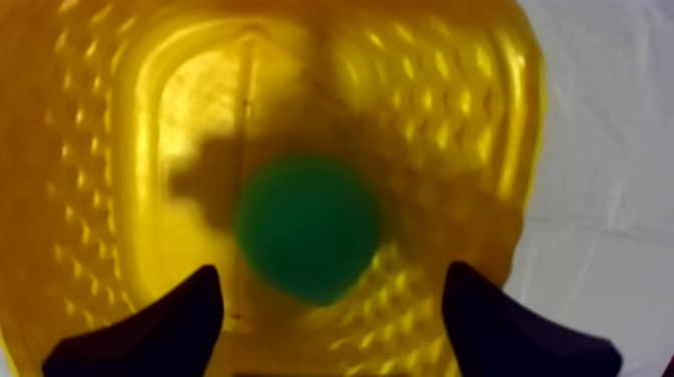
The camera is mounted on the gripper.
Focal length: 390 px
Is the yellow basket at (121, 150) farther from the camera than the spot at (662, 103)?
no

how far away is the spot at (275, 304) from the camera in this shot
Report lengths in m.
0.220 m

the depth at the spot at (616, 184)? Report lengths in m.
0.260 m

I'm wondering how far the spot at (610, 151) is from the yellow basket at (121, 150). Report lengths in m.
0.327 m

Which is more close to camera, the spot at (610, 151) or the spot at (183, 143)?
the spot at (183, 143)

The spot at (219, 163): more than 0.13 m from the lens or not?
yes

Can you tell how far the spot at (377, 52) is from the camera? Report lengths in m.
0.179 m

